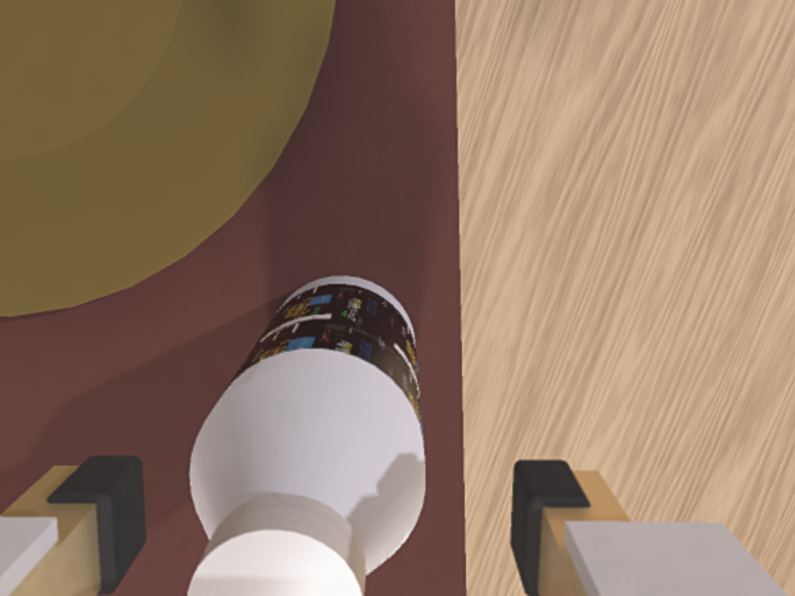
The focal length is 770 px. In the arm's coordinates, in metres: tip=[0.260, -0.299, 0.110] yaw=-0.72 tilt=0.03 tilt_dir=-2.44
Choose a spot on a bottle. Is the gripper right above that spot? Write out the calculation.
Bottle: at (309, 464)
Going straight down, the gripper lands at: (334, 475)
Offset right in the image ~ -0.005 m
Offset up in the image ~ 0.001 m
Image right, in the arm's axes = (cos(yaw), sin(yaw)) = (cos(-0.72), sin(-0.72)) = (0.752, -0.659)
Image up, in the arm's axes = (-sin(yaw), cos(yaw)) = (0.659, 0.752)
Move = offset right * image right + offset up * image up = -0.005 * (0.752, -0.659) + 0.001 * (0.659, 0.752) = (-0.003, 0.004) m
Target = tip + move = (0.260, -0.299) + (-0.003, 0.004) = (0.257, -0.295) m
Distance to move = sqrt((-0.003)**2 + 0.004**2) = 0.005 m
Lined up (within 0.02 m)? 0.005 < 0.02, so yes
